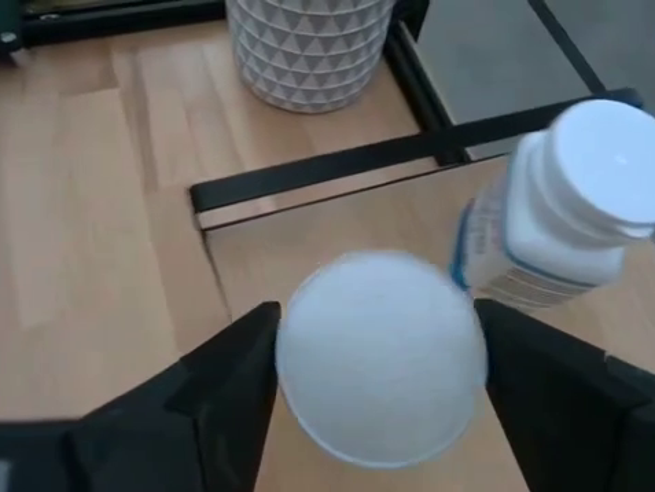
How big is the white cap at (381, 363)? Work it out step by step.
Real span ≈ 4.3 cm
Endpoints: (381, 252), (381, 467)
Span in the image = 467 - 252 = 215 px
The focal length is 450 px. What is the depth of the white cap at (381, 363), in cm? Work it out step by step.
Distance = focal length · real span / span in the image = 450 · 4.3 / 215 = 9.0 cm
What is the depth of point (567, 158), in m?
0.120
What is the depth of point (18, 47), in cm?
36.3
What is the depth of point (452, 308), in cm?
9.3
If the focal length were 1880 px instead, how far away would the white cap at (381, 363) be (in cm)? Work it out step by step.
Distance = focal length · real span / span in the image = 1880 · 4.3 / 215 = 37.6 cm
